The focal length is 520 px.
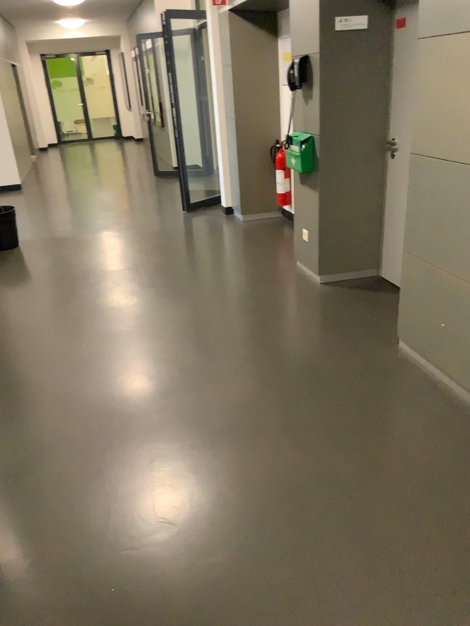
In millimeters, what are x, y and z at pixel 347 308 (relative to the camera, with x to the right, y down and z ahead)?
(777, 13, 3545)

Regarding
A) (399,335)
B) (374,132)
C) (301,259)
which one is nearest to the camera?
(399,335)

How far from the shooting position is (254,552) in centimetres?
177

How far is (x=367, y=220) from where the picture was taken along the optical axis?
3.84m

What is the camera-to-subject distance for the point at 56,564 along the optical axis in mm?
1779

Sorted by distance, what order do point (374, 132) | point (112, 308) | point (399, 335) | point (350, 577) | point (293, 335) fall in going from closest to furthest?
point (350, 577)
point (399, 335)
point (293, 335)
point (374, 132)
point (112, 308)

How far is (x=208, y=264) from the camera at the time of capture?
454cm

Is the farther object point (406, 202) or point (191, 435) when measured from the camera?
point (406, 202)

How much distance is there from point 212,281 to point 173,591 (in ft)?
9.02

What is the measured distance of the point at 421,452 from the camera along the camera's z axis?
2.17 metres

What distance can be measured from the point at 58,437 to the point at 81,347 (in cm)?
93

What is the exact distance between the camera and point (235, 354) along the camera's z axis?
305cm

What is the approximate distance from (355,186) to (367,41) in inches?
36.6

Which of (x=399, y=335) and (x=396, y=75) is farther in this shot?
(x=396, y=75)

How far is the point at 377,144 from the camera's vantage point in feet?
11.9

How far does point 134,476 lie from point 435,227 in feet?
5.76

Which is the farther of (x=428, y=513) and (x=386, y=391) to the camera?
(x=386, y=391)

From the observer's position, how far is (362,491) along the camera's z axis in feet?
6.53

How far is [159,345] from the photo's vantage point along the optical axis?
323cm

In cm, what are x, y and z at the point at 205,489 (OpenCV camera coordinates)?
(-11, 73, 206)

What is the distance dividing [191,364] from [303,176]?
1687 millimetres

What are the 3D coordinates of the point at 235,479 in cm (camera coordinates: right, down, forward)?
(0, 70, 210)

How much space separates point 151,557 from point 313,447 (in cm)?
82
